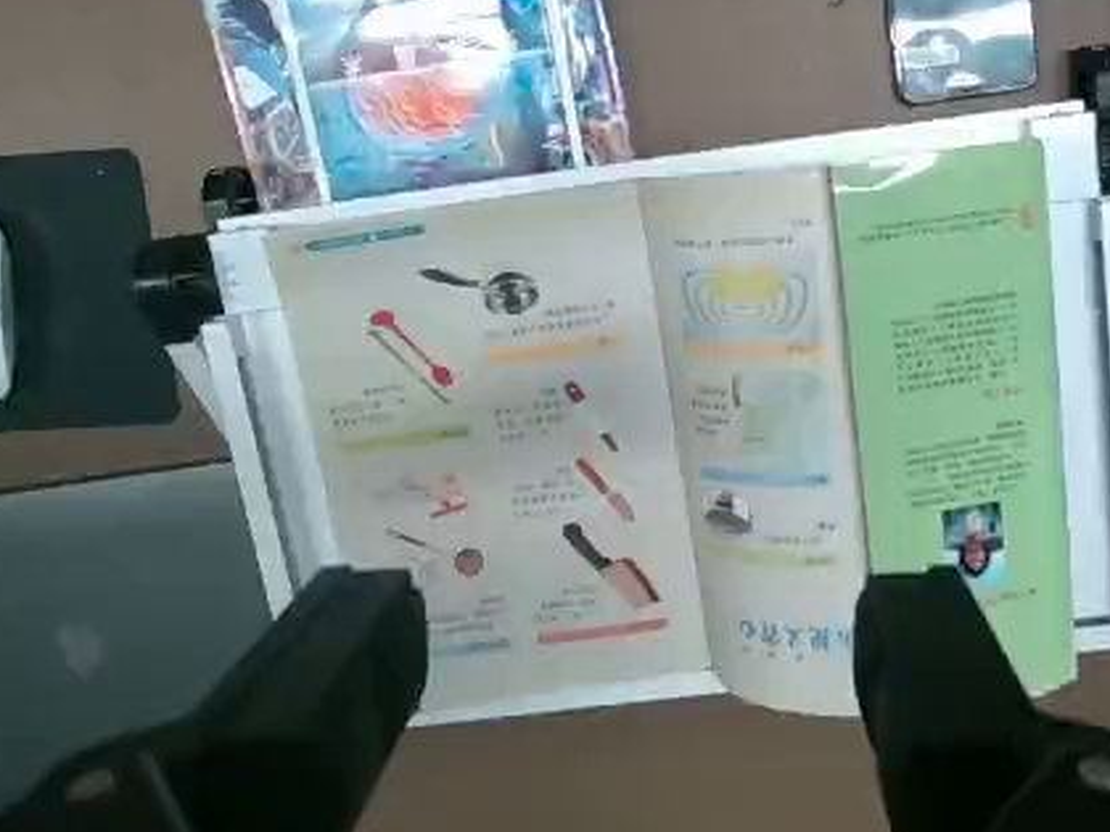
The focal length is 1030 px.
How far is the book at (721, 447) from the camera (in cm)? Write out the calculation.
Physical size ≈ 33.0 cm
Endpoints: (323, 486), (1057, 416)
Apparent size = √((1057 - 323)² + (486 - 416)²) = 737 px
Distance from the camera = focal length × physical size / apparent size = 1030 × 33.0 / 737 = 46.1 cm
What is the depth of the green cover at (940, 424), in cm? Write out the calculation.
Physical size ≈ 8.5 cm
Endpoints: (860, 431), (1058, 416)
Apparent size = √((1058 - 860)² + (431 - 416)²) = 199 px
Distance from the camera = focal length × physical size / apparent size = 1030 × 8.5 / 199 = 44.0 cm
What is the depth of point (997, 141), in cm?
44.5
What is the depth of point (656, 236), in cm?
44.0
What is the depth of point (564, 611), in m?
0.48
